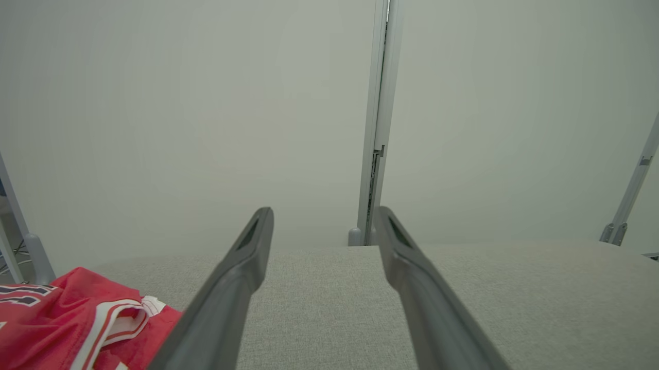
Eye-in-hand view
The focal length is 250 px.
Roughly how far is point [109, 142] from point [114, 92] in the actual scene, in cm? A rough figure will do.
about 13 cm
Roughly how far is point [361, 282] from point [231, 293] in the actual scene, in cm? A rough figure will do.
about 31 cm
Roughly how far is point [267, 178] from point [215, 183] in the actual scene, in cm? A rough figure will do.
about 14 cm
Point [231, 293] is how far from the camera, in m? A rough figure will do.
about 0.07 m
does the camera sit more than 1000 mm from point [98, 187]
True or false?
false
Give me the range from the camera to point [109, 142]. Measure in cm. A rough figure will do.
about 63 cm
